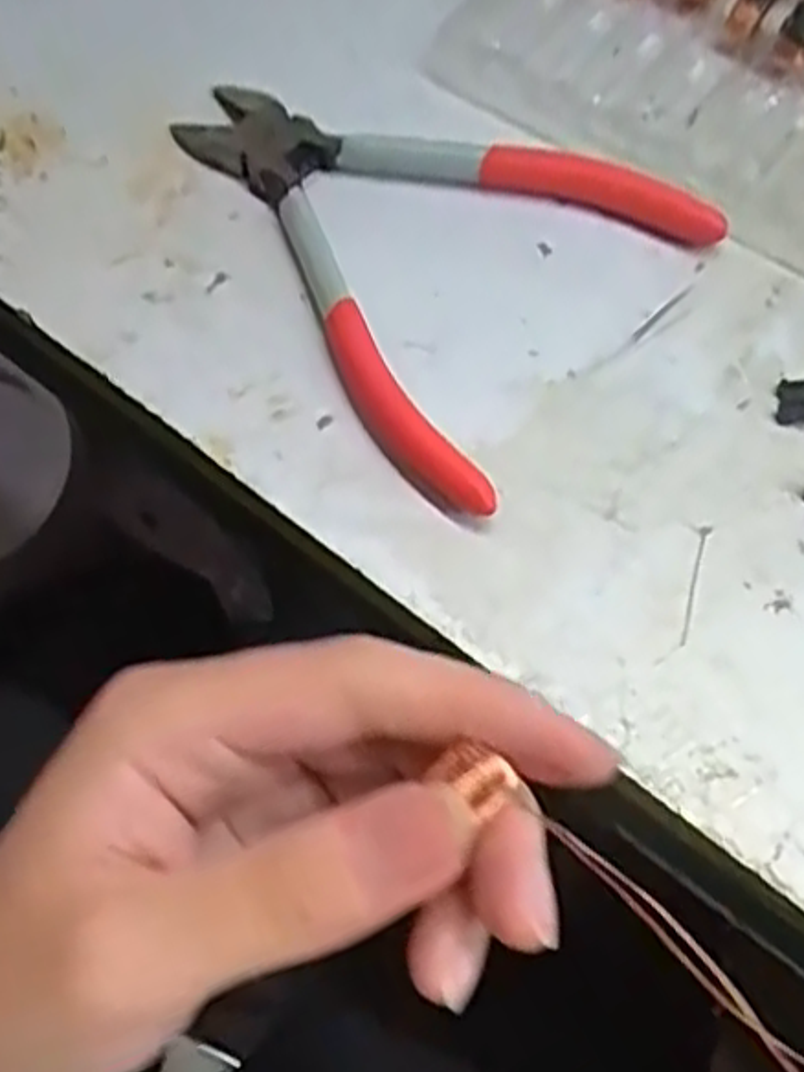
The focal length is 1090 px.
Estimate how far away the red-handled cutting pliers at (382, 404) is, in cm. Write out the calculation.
Edge pixels: (173, 125), (723, 235)
True size across the line of sight ≈ 15.7 cm
Size in pixels = √((723 − 173)² + (235 − 125)²) = 561 px
Distance = focal length × true size / size in pixels = 1090 × 15.7 / 561 = 30.5 cm
